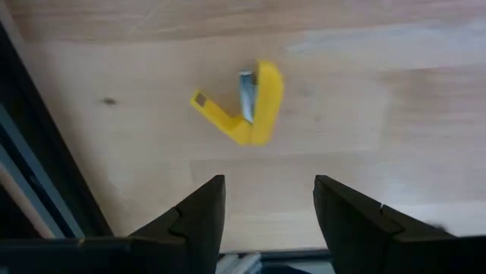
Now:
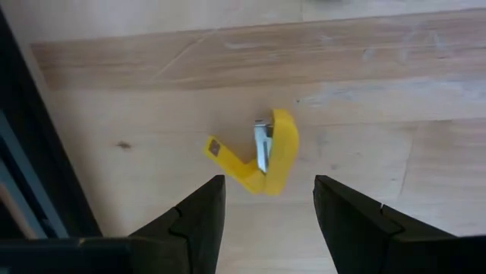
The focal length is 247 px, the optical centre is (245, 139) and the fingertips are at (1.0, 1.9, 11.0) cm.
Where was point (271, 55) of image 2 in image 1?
[254, 2]
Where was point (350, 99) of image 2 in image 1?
[333, 47]
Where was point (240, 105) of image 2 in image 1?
[224, 55]
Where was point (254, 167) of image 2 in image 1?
[240, 119]
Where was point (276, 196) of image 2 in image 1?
[263, 147]
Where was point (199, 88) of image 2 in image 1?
[182, 39]
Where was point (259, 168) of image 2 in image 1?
[245, 119]
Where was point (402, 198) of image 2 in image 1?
[382, 147]
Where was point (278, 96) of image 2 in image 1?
[262, 45]
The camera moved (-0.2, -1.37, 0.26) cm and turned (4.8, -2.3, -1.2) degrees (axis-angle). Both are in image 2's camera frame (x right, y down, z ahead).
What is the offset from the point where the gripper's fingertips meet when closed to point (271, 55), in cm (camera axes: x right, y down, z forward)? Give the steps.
Same point in image 1: (254, 2)
Lens distortion: small
Without the rotation = (254, 2) rotated by (-4.8, 2.3, 1.2) degrees = (266, 28)
Disparity in y = 28 − 55 = -27 px
Pixels from centre = 28 − 139 = -111 px
Depth = (focal length × move down − pixels from centre × move ahead) ÷ disparity = (247 × (-1.37) − (-111) × 0.26) ÷ (-27) = (-338.39 − (-28.86)) ÷ (-27) = -309.53 ÷ (-27) = 11.5 cm
Right of the camera = (x − centre x) × depth ÷ focal length = (271 − 245) × 11.5 ÷ 247 = 1.2 cm
Down from the camera = (y − centre y) × depth ÷ focal length = (55 − 139) × 11.5 ÷ 247 = -3.9 cm
Offset = (right, down, depth) − fingertips = (1.2, -3.9, 11.5) − (1.0, 1.9, 11.0) = (0.2, -5.8, 0.5) cm
Between the fingers? no
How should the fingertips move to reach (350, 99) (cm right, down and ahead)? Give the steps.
Same point in image 1: (333, 47)
Lens distortion: small
Without the rotation = (333, 47) rotated by (-4.8, 2.3, 1.2) degrees = (343, 71)
Disparity in y = 71 − 99 = -28 px
Pixels from centre = 71 − 139 = -68 px
Depth = (focal length × move down − pixels from centre × move ahead) ÷ disparity = (247 × (-1.37) − (-68) × 0.26) ÷ (-28) = (-338.39 − (-17.68)) ÷ (-28) = -320.71 ÷ (-28) = 11.5 cm
Right of the camera = (x − centre x) × depth ÷ focal length = (350 − 245) × 11.5 ÷ 247 = 4.9 cm
Down from the camera = (y − centre y) × depth ÷ focal length = (99 − 139) × 11.5 ÷ 247 = -1.9 cm
Offset = (right, down, depth) − fingertips = (4.9, -1.9, 11.5) − (1.0, 1.9, 11.0) = (3.9, -3.8, 0.5) cm
Between the fingers? no
